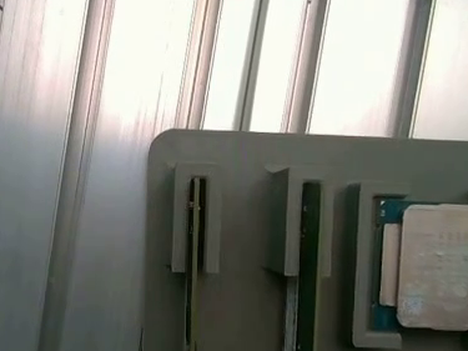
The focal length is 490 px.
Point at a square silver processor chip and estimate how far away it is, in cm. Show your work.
Position in the image: (454, 261)
Opposite edges: (452, 330), (456, 205)
Span in pixels = √((456 - 452)² + (330 - 205)²) = 125 px
Physical span ≈ 4.3 cm
Distance from the camera = focal length · physical span / span in pixels = 490 · 4.3 / 125 = 16.9 cm
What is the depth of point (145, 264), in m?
0.183
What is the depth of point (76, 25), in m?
0.185
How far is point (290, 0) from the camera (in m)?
0.185
